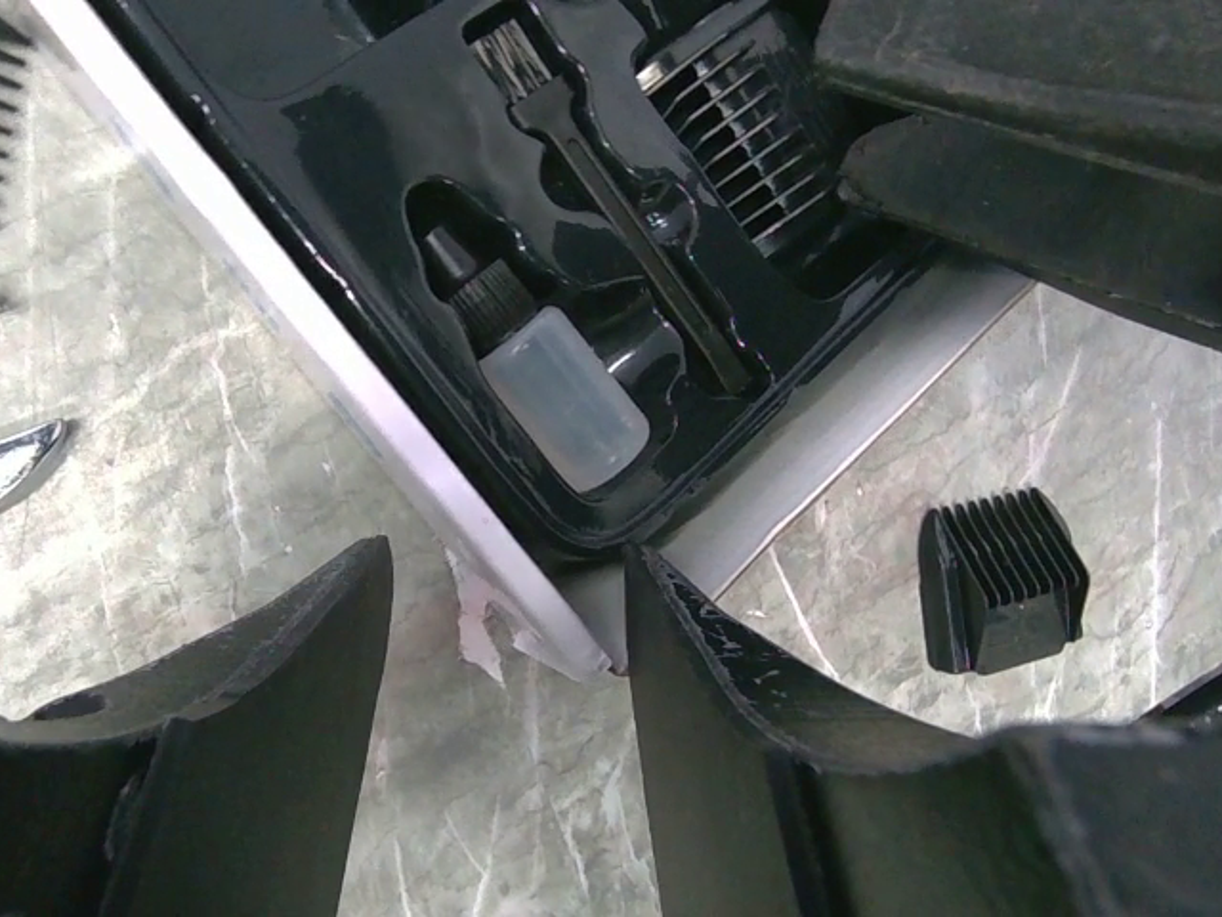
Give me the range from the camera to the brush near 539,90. 14.2 cm
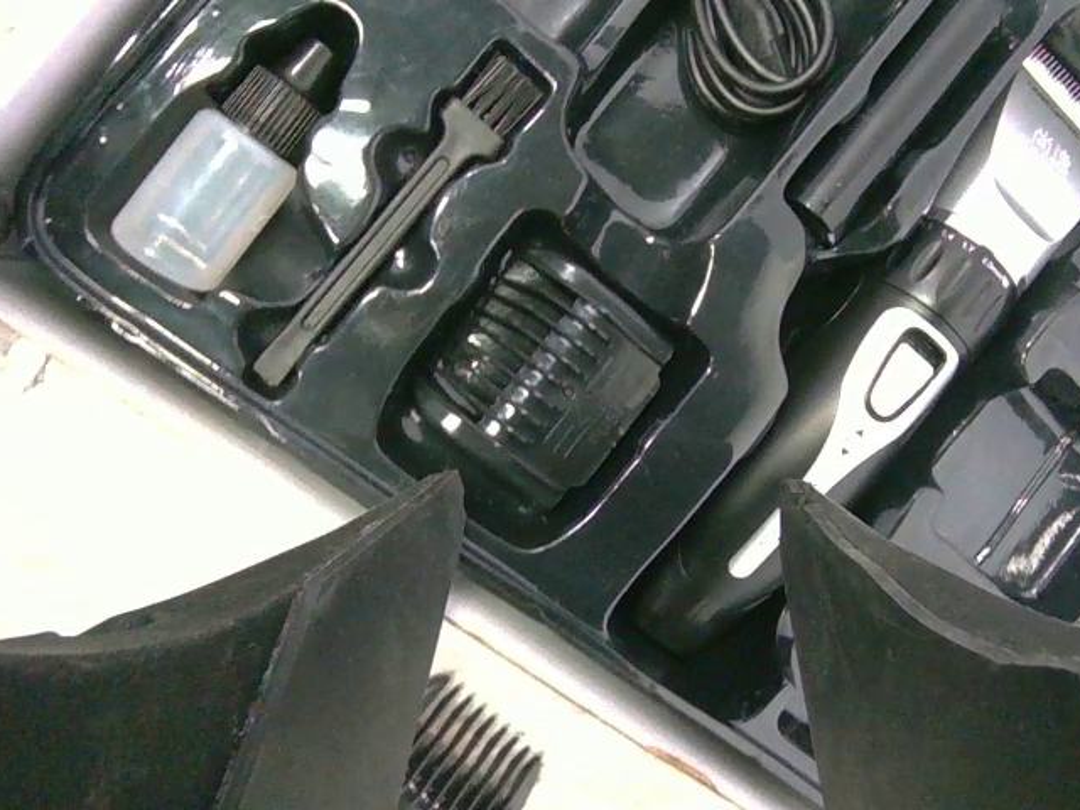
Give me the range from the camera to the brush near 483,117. 14.8 cm
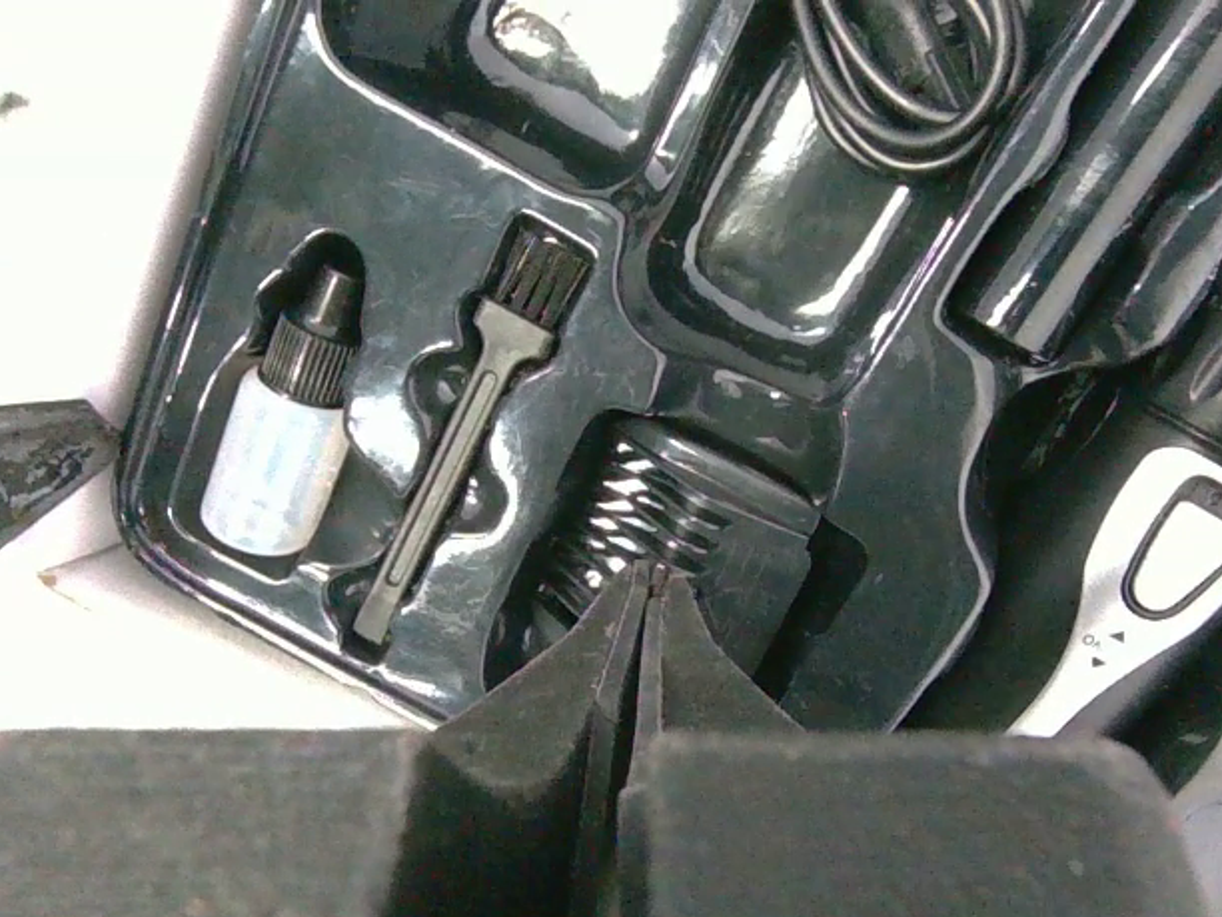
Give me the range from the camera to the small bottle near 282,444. 14.8 cm
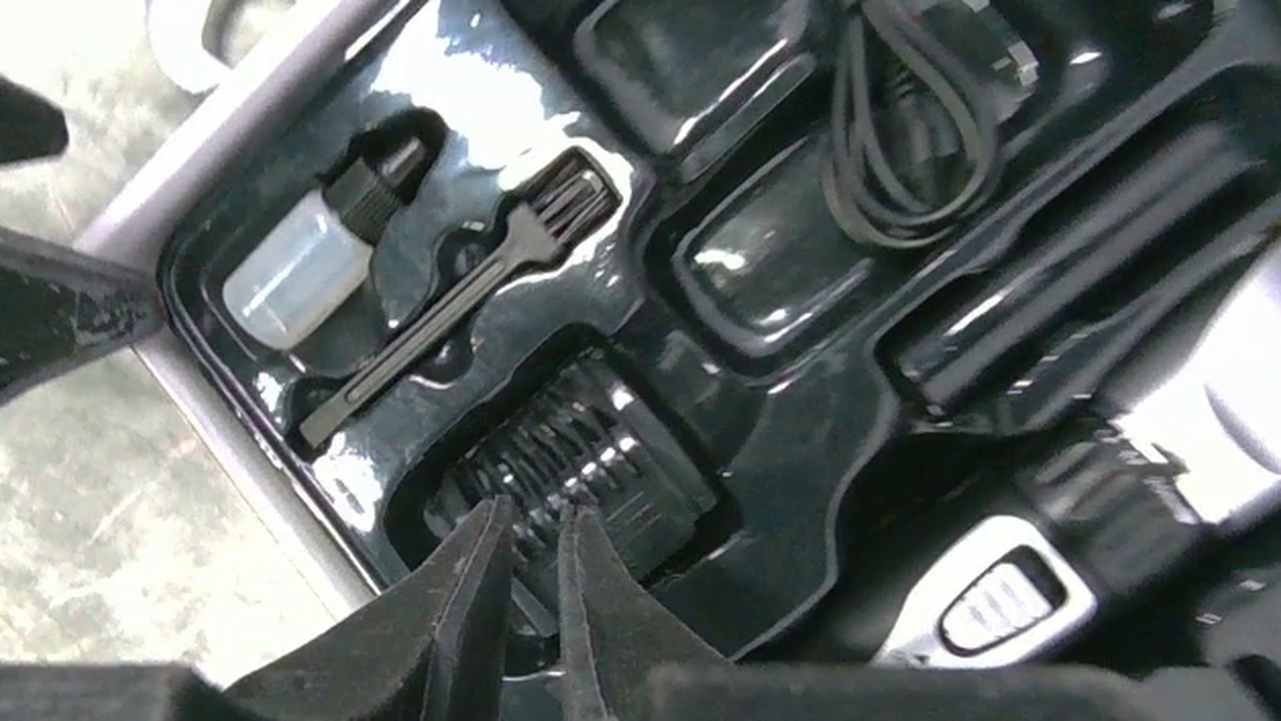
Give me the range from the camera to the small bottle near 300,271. 18.3 cm
